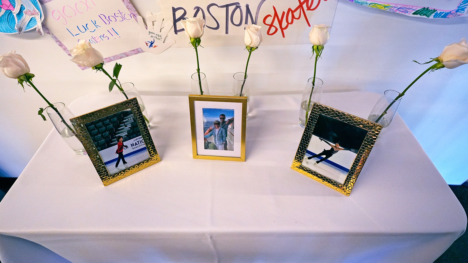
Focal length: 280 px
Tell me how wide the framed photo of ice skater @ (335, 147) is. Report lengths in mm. Around 181 millimeters across.
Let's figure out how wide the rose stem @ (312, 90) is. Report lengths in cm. Something like 0.5 centimeters.
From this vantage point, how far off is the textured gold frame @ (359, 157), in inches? It's about 26.3 inches away.
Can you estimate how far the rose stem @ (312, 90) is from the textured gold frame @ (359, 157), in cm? Best guess: 22.1 centimeters.
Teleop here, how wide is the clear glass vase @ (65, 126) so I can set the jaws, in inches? Around 2.5 inches, I'd say.
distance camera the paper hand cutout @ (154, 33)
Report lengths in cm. About 84.9 centimeters.
